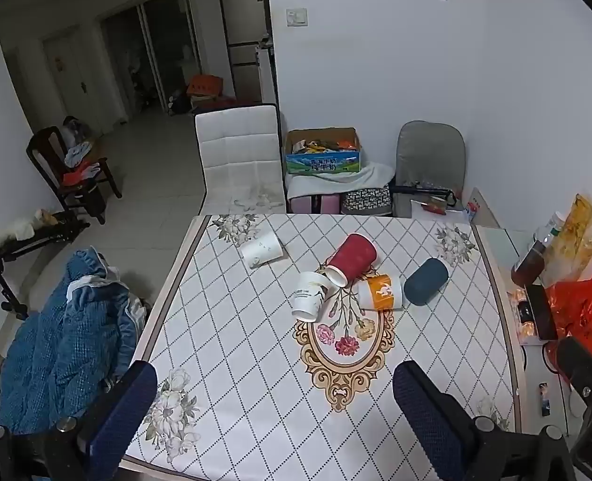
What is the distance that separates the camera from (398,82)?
1.190 meters

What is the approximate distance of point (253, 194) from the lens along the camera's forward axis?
1.435 metres

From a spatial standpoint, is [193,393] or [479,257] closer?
[193,393]

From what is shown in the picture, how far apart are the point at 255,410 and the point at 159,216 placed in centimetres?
191.2

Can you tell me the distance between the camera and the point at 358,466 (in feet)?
1.265

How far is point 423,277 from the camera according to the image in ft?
1.996

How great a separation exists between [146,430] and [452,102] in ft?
5.605

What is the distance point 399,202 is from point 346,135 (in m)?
0.424

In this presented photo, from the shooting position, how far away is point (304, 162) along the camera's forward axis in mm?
1296

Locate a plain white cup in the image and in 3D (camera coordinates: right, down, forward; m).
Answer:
(262, 249), at (-0.079, 0.021, 0.690)

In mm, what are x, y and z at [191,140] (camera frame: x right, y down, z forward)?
(-1130, -1139, 2957)

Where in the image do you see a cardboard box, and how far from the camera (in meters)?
(322, 150), 1.330 meters

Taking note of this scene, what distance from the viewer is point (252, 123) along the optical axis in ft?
4.204

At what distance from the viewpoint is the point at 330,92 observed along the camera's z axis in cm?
127.8

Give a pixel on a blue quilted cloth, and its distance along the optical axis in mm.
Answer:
(68, 335), 780 mm

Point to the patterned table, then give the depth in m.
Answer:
(251, 405), 0.476 m

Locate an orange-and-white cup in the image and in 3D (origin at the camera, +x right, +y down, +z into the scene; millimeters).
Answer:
[382, 291], at (178, 102, 573)

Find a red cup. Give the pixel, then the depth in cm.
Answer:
[353, 256], 64.5 cm

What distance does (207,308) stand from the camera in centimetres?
63.5

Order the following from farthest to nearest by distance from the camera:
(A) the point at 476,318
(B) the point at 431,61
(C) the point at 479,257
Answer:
1. (B) the point at 431,61
2. (C) the point at 479,257
3. (A) the point at 476,318

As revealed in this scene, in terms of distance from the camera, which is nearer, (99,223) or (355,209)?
(355,209)

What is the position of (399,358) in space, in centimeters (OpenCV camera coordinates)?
(21.8, 23.5, 53.5)

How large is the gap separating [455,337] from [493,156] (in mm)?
961
